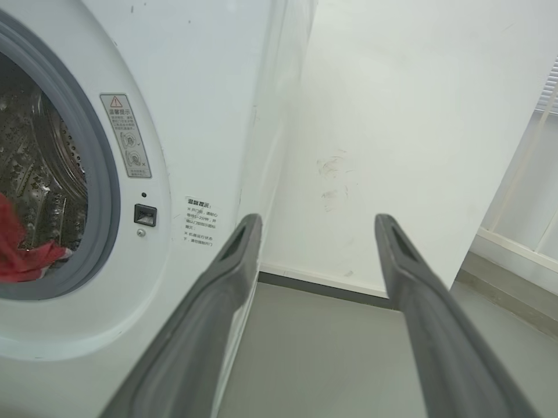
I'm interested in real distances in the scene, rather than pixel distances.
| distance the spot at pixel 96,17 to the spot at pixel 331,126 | 67.6 cm |
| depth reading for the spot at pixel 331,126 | 84.2 cm |
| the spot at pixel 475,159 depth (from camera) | 80.2 cm |
